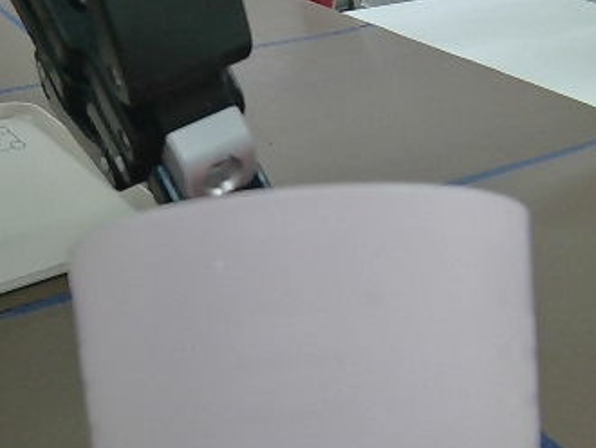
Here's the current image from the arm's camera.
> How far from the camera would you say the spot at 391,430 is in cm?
14.2 centimeters from the camera.
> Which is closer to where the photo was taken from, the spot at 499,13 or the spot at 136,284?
Closer: the spot at 136,284
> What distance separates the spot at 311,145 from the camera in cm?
I'd say 75.3 centimeters.
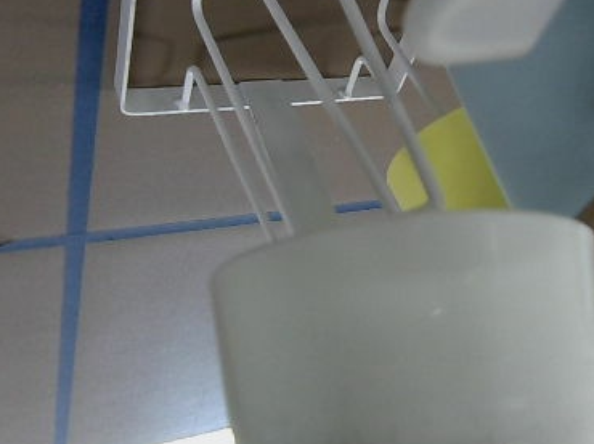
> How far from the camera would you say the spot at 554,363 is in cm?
10.2 centimeters from the camera.
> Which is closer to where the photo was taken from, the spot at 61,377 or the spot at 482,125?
Closer: the spot at 482,125
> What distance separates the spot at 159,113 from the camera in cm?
I'd say 32.1 centimeters.
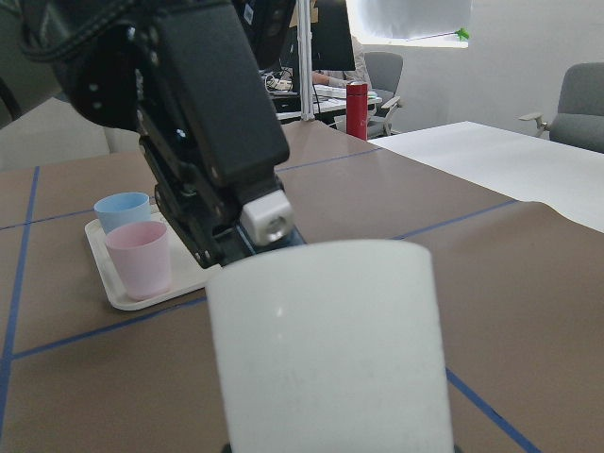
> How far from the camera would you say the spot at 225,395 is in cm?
12.6 centimeters from the camera.
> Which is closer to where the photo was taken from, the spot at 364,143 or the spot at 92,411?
Closer: the spot at 92,411
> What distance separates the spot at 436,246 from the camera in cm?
I'd say 65.1 centimeters.
